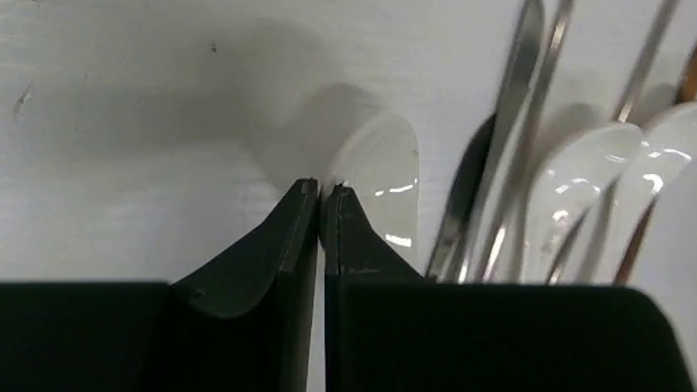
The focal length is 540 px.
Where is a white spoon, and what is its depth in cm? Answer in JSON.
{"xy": [571, 178], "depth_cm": 21.1}
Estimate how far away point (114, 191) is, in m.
0.151
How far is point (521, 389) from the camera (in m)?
0.030
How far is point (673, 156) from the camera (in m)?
0.235
